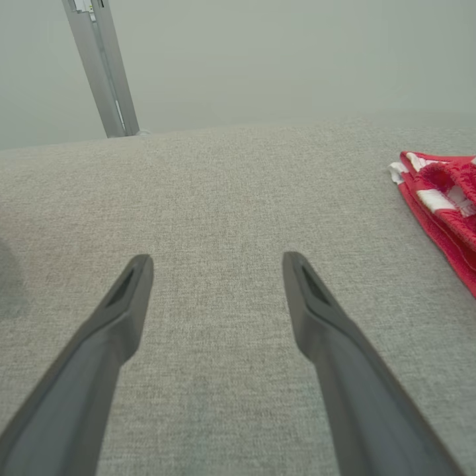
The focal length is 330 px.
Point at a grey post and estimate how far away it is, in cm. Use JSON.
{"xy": [100, 67], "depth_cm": 61.9}
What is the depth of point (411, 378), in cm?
13.8
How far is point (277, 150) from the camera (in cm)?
30.2
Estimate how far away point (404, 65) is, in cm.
60.8
